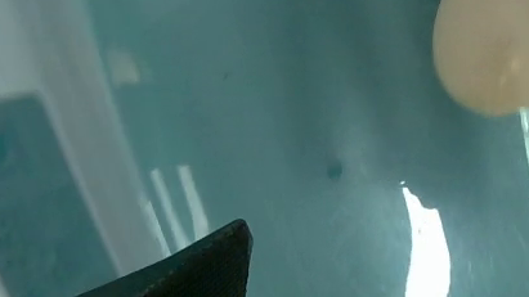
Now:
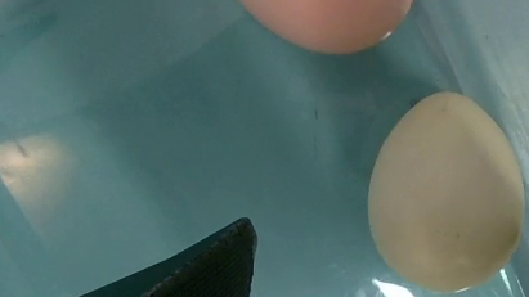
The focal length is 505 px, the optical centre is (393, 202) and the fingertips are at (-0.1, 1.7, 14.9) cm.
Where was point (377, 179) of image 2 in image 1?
[445, 6]
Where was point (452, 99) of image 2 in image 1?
out of view
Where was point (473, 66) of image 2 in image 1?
out of view
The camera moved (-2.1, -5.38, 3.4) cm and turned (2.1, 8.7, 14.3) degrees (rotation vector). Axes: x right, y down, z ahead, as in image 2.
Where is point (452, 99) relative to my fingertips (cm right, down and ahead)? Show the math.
In image 1: out of view, so can't triangulate
Depth ≈ 14.9 cm
Right of the camera = (x − centre x) × depth ÷ focal length = (452 − 393) × 14.9 ÷ 505 = 1.7 cm
Down from the camera = (y − centre y) × depth ÷ focal length = (99 − 202) × 14.9 ÷ 505 = -3.0 cm
Offset = (right, down, depth) − fingertips = (1.7, -3.0, 14.9) − (-0.1, 1.7, 14.9) = (1.8, -4.7, 0.0) cm
Between the fingers? no
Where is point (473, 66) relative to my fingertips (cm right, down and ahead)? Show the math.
In image 1: out of view, so can't triangulate
Depth ≈ 17.0 cm
Right of the camera = (x − centre x) × depth ÷ focal length = (473 − 393) × 17.0 ÷ 505 = 2.7 cm
Down from the camera = (y − centre y) × depth ÷ focal length = (66 − 202) × 17.0 ÷ 505 = -4.6 cm
Offset = (right, down, depth) − fingertips = (2.7, -4.6, 17.0) − (-0.1, 1.7, 14.9) = (2.8, -6.3, 2.1) cm
Between the fingers? no
